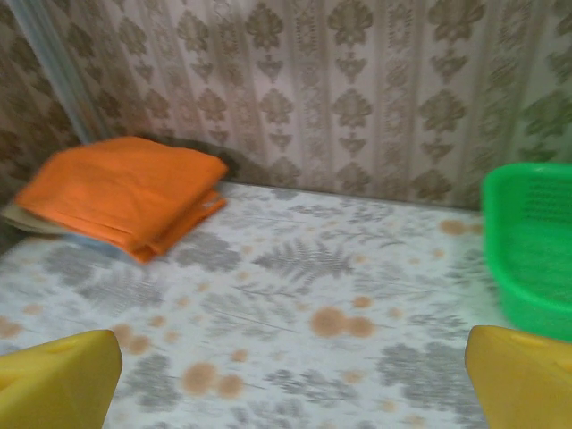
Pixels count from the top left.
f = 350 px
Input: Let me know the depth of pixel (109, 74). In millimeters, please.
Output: 740 millimeters
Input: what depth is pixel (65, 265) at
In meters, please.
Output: 0.609 meters
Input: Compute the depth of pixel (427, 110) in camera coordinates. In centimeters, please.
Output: 54.1 centimeters
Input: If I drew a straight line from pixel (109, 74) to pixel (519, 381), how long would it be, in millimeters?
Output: 863 millimeters
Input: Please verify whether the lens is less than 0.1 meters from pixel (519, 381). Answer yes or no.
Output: Yes
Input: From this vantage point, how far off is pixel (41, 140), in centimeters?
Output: 75.9 centimeters
